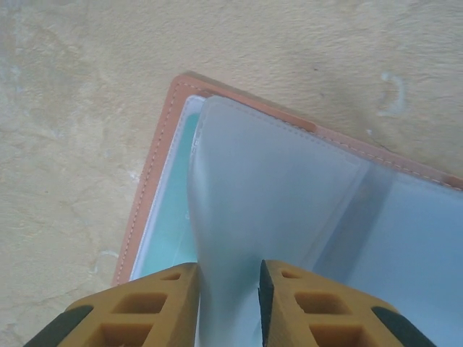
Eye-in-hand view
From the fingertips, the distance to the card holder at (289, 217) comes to 3.0 cm.
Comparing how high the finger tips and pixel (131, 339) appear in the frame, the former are higher.
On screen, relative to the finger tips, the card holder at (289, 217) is higher.
